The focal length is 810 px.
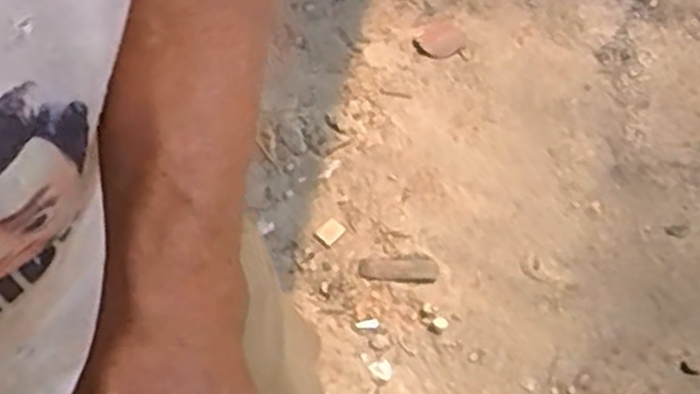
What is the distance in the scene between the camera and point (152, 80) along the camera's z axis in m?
0.278

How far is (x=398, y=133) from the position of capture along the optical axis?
141.6cm

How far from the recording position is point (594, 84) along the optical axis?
148.2 cm

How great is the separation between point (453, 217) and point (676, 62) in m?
0.549

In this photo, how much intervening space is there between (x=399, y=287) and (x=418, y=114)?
1.051 feet

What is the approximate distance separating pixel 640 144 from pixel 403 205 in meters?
0.440

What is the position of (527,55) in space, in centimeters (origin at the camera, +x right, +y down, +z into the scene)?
(32.5, -25.9, 147.8)

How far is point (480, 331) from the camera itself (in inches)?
50.47

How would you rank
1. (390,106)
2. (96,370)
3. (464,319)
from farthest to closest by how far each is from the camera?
(390,106)
(464,319)
(96,370)

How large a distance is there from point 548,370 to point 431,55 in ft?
1.954

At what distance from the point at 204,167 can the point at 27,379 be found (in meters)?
0.232

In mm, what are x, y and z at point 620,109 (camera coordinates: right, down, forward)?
(490, -159, 1466)

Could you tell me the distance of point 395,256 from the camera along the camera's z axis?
1329 millimetres

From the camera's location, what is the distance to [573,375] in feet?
4.123

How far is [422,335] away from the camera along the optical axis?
1.281m

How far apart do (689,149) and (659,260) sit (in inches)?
8.74

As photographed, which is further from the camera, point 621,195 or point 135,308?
point 621,195

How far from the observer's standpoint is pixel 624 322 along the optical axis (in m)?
1.301

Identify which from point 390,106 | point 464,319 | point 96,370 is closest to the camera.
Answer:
point 96,370

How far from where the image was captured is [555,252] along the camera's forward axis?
4.391ft

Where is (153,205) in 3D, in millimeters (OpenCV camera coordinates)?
(-65, 3, 269)

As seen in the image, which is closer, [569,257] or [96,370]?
[96,370]

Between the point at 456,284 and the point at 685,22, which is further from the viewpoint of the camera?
the point at 685,22
